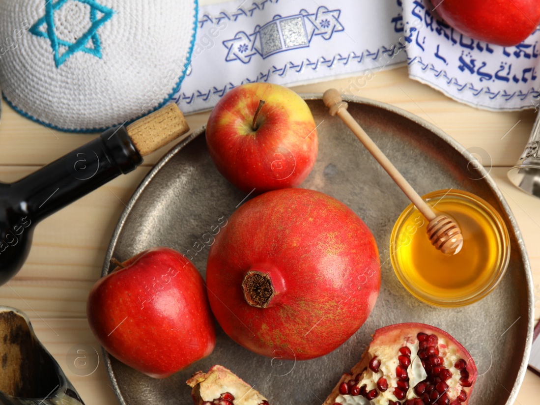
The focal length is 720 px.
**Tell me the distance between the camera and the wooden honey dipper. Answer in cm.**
44.7 cm

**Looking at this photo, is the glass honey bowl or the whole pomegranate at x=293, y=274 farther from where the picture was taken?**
the glass honey bowl

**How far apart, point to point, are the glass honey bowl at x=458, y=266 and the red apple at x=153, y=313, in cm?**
19.4 cm

